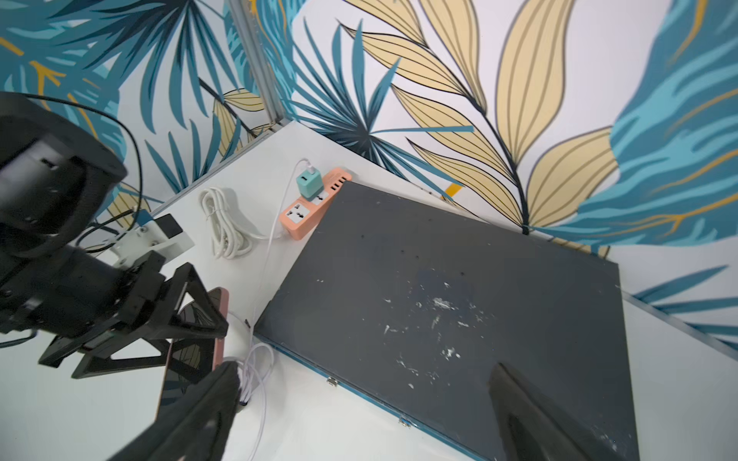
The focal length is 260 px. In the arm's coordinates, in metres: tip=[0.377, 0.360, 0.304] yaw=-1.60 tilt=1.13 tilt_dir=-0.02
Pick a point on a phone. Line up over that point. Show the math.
Phone: pixel (196, 356)
Where the gripper would land: (368, 424)
Offset right in the image ≈ -0.172 m
Offset up in the image ≈ 0.045 m
Image right, in the arm's axes = (cos(yaw), sin(yaw)) = (cos(-1.60), sin(-1.60)) = (-0.029, -1.000)
Image up, in the arm's axes = (-sin(yaw), cos(yaw)) = (1.000, -0.029)
Move = offset right × image right + offset up × image up = -0.172 × (-0.029, -1.000) + 0.045 × (1.000, -0.029) = (0.050, 0.171) m
New position = tip + move = (0.377, 0.360) + (0.050, 0.171) = (0.427, 0.531) m
Length of the move = √(0.050² + 0.171²) = 0.178 m
Lined up already (within 0.02 m)? 0.178 ≥ 0.02, so no
